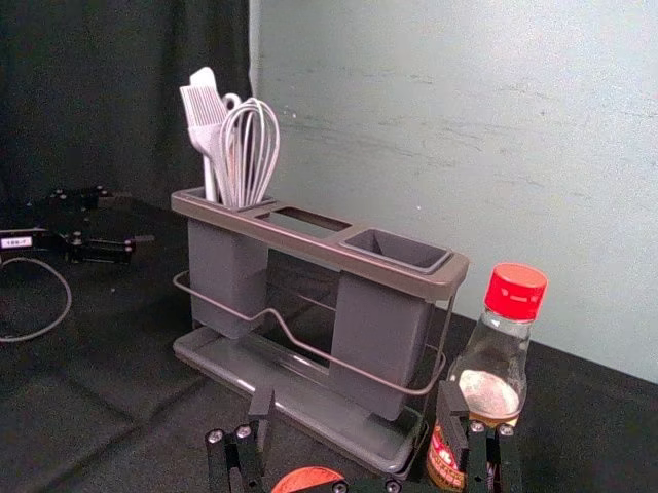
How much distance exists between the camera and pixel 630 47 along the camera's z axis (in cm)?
57.9

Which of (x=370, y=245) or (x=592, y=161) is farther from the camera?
(x=592, y=161)

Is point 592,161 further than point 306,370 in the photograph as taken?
Yes

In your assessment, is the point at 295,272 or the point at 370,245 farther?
the point at 295,272

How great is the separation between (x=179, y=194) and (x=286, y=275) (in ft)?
0.924

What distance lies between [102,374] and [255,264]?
0.172 metres

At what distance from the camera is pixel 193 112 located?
30.2 centimetres

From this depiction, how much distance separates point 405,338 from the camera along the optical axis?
260 millimetres

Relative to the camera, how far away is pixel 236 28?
0.854m

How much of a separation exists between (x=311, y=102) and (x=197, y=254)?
0.623 m

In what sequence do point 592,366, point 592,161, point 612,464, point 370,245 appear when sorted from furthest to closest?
point 592,161 → point 592,366 → point 612,464 → point 370,245

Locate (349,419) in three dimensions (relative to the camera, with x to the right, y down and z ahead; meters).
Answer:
(0.017, 0.140, 0.329)

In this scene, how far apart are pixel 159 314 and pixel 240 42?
2.178 ft

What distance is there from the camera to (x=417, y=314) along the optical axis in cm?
25.0

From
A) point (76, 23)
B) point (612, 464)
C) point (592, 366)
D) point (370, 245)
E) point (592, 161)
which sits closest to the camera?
point (370, 245)

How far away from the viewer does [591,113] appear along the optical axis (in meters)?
0.626

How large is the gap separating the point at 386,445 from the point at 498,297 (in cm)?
15.2

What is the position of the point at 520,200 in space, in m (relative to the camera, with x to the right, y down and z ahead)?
(0.342, -0.083, 0.717)

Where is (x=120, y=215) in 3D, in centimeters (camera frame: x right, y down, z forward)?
(-37.5, -5.9, 72.7)

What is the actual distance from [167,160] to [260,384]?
0.678 meters

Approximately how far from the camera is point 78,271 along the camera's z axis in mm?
515

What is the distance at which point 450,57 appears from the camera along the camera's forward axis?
706 mm

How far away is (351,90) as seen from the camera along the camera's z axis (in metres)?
0.819
